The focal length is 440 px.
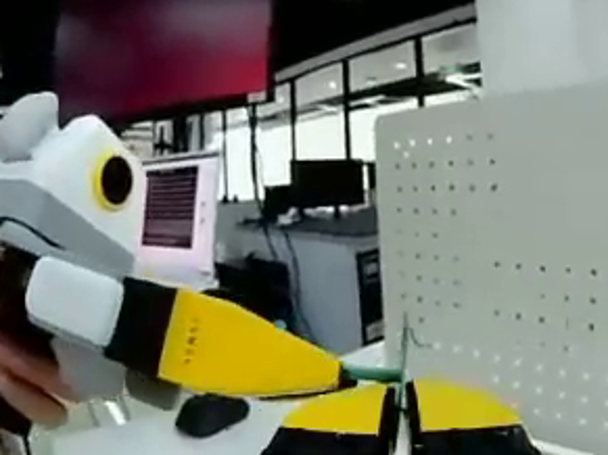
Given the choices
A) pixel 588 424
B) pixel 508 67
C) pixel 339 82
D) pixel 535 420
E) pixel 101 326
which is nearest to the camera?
pixel 101 326

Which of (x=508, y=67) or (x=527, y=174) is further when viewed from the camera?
(x=508, y=67)

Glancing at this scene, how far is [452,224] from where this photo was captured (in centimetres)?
44.9

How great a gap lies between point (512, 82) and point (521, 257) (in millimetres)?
2514

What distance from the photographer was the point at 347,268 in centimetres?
230.8

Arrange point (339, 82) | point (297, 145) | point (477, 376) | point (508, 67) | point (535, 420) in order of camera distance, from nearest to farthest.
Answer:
point (535, 420) < point (477, 376) < point (508, 67) < point (339, 82) < point (297, 145)

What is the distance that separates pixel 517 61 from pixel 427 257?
249.0cm

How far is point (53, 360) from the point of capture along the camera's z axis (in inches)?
6.00

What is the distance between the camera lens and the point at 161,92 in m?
0.712

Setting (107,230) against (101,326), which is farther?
(107,230)

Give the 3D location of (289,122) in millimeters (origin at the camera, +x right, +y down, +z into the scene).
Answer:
(-210, -1351, 5619)

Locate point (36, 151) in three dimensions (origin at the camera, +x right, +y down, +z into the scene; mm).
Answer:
(-128, -30, 179)

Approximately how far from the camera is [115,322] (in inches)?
4.78

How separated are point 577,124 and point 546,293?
161 millimetres

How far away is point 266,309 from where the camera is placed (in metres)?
2.713

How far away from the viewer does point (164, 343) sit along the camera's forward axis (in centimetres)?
11.7

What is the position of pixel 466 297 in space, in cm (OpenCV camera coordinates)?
(17.0, 7.7, 44.3)

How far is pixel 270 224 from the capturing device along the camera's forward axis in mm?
2963

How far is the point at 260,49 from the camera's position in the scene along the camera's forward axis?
635 millimetres

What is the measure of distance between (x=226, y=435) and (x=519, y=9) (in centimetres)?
284.7

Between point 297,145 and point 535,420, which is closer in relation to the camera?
point 535,420

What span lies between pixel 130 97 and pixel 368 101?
4.033m

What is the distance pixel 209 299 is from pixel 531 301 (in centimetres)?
35.7
